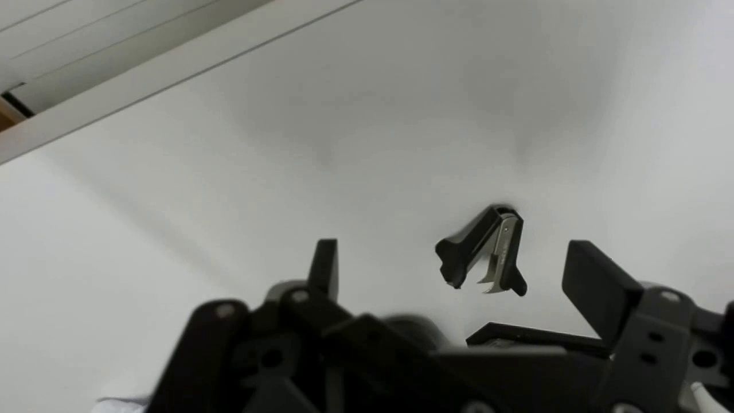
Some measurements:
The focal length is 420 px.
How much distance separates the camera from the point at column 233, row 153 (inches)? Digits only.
8.2

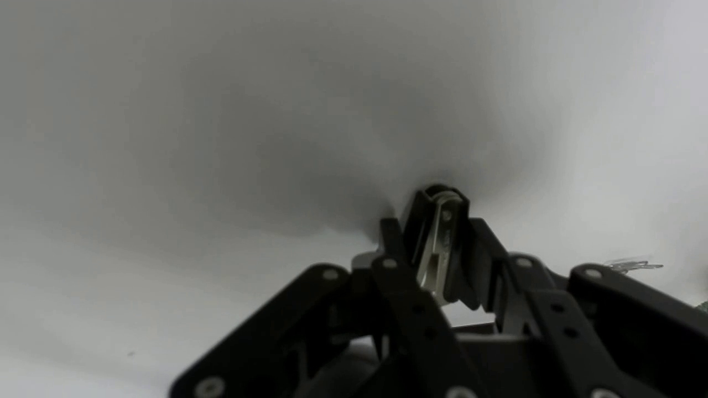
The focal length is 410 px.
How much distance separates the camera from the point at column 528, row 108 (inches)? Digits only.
6.1

